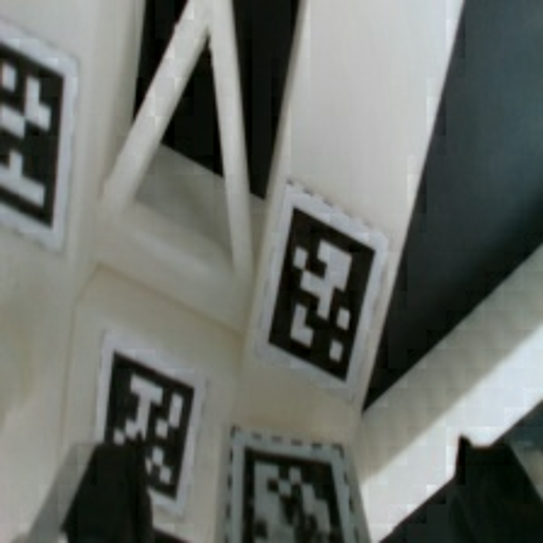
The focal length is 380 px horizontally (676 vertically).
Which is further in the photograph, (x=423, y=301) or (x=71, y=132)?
(x=423, y=301)

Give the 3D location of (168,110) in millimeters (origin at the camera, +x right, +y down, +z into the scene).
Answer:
(-25, -21, 91)

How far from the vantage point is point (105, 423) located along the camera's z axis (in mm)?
95

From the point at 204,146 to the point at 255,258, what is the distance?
8.2 cm

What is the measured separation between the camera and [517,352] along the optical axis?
16.9 cm

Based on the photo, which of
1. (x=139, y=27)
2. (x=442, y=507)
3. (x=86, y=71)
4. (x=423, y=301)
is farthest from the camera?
(x=442, y=507)

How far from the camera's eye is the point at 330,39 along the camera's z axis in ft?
0.257

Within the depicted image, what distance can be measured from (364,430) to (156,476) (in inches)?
5.09

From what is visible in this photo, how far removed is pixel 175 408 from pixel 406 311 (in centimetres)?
13.8

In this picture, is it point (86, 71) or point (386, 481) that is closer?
point (86, 71)

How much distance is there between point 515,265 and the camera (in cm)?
19.3

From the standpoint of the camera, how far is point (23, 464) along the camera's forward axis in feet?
0.315

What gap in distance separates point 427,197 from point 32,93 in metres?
0.163

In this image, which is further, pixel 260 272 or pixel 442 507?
pixel 442 507

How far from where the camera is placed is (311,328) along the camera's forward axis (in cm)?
9.1

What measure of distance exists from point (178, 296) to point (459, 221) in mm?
148

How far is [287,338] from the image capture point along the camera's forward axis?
9.1cm

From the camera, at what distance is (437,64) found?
0.079m

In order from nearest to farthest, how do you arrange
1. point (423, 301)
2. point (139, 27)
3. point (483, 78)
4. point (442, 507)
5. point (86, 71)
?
point (86, 71), point (139, 27), point (483, 78), point (423, 301), point (442, 507)

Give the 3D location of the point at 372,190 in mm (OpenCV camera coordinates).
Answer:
(21, -10, 84)

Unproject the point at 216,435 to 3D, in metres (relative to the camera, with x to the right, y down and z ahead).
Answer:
(-0.015, 0.024, 0.096)

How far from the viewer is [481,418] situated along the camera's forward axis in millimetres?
174

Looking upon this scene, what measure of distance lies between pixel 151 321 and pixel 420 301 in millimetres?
147
